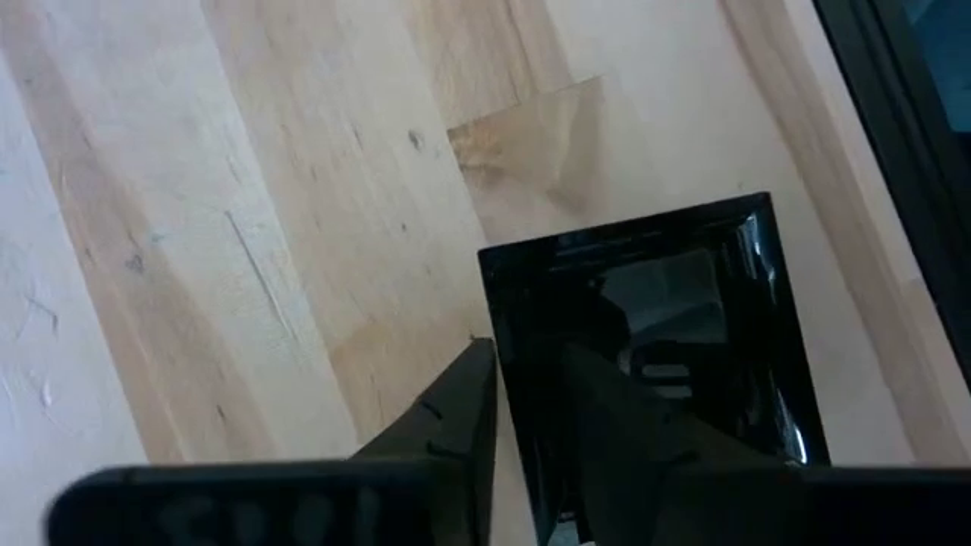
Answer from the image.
- alignment offset from the tool axis to the small square plate located at 669,335 (mm; count left and down as positive): -27, -10
